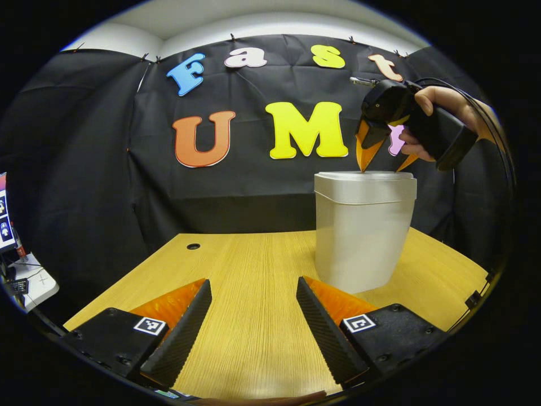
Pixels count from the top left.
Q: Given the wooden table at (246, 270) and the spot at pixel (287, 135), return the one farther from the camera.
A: The spot at pixel (287, 135).
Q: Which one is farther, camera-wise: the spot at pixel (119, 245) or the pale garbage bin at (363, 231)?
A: The spot at pixel (119, 245).
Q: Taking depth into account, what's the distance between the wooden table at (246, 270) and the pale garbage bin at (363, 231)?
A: Roughly 0.320 meters.
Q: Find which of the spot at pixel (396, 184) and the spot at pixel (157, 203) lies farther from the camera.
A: The spot at pixel (157, 203).
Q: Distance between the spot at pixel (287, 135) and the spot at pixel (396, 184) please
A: Roughly 0.534 meters.
